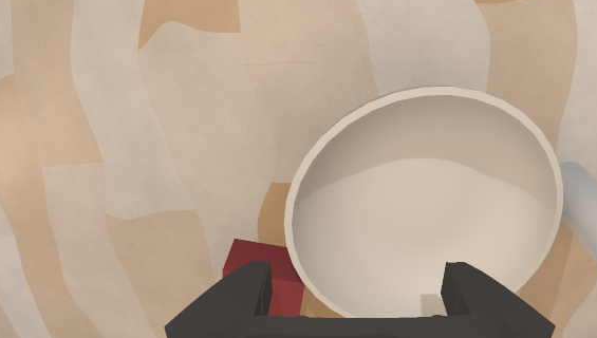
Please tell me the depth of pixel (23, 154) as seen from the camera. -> 20.4 cm
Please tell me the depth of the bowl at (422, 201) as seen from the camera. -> 18.9 cm
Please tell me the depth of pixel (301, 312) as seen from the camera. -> 22.7 cm
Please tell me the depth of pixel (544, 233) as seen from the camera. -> 16.4 cm
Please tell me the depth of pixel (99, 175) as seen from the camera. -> 20.4 cm
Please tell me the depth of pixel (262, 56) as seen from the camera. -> 17.2 cm
